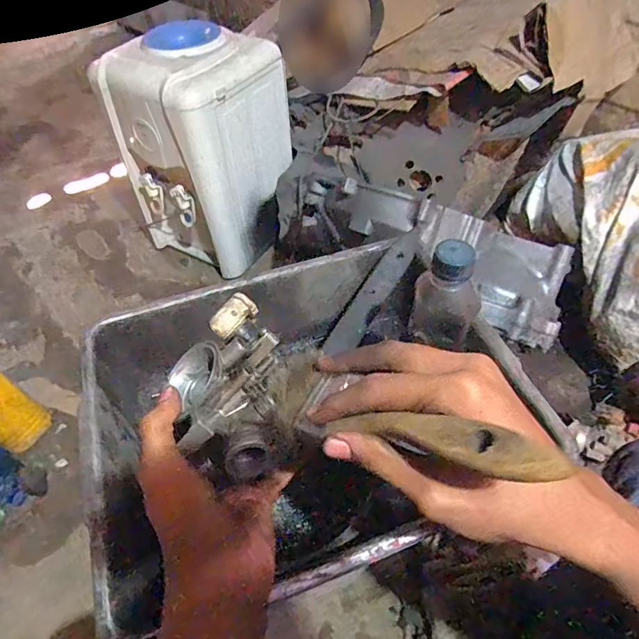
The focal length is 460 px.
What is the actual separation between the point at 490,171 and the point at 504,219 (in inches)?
4.90

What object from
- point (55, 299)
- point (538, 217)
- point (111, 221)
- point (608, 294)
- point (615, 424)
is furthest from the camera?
point (111, 221)

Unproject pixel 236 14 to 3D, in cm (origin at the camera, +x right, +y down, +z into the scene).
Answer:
(-30.3, -111.3, 166.7)

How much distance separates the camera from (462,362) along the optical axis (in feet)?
0.773

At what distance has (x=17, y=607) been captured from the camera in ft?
2.481

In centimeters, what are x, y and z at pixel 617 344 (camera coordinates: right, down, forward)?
(57.4, 4.9, 87.7)

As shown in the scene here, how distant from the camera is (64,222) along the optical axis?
1.320 m

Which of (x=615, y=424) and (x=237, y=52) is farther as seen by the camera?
(x=237, y=52)

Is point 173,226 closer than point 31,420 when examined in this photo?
No

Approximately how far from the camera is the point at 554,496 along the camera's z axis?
8.48 inches

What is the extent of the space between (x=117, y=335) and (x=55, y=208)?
1128 mm

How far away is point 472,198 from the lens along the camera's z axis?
117.4cm

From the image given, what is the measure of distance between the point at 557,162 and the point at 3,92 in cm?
210.9

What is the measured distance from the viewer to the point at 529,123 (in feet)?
3.417

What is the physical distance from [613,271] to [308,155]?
0.701m

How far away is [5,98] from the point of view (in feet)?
6.199

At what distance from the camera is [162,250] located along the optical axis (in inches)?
47.89

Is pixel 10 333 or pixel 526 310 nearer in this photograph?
pixel 526 310

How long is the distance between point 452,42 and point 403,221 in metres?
0.583

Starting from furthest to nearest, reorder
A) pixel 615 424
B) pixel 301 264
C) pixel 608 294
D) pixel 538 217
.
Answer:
pixel 538 217 > pixel 608 294 > pixel 615 424 > pixel 301 264

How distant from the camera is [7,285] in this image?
1.152 m

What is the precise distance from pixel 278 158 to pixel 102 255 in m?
0.549

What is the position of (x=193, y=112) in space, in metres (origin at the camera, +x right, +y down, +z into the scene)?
(-0.230, -0.376, 0.831)
